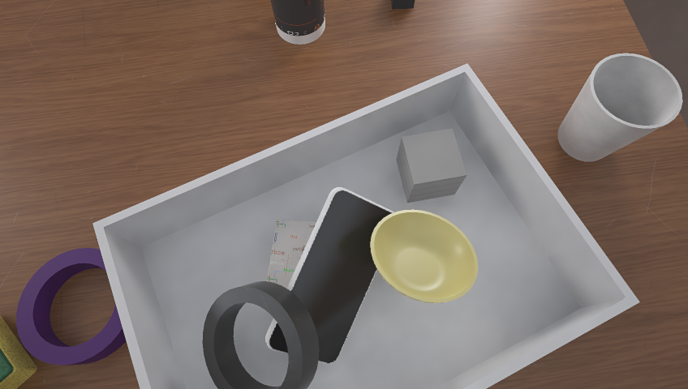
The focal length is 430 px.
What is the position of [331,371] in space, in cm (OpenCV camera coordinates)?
(-1.2, 16.3, 39.5)

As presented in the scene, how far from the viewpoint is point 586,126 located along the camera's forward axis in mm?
420

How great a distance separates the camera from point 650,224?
44.5 cm

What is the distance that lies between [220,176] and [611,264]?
0.343 metres

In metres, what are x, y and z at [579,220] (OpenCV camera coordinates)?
(0.203, 0.023, 0.369)

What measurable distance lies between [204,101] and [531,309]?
1.373 feet

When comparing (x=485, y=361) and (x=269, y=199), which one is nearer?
(x=485, y=361)

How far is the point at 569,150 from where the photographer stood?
46.9 centimetres

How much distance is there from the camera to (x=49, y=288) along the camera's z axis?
1.358 feet

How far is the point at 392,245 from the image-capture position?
0.383 meters

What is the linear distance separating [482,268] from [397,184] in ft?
0.397

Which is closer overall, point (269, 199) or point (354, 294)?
point (354, 294)

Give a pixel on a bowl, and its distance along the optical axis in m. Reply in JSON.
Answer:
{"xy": [423, 256], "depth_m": 0.382}

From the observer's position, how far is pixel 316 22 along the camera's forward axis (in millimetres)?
511

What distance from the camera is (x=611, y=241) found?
0.439 m

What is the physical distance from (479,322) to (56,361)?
1.264 feet

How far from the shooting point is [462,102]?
18.02 inches

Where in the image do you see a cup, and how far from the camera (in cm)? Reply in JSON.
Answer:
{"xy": [624, 96], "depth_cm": 44.5}

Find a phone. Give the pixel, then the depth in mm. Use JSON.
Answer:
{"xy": [334, 271], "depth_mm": 370}

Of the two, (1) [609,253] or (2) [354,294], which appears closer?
(2) [354,294]
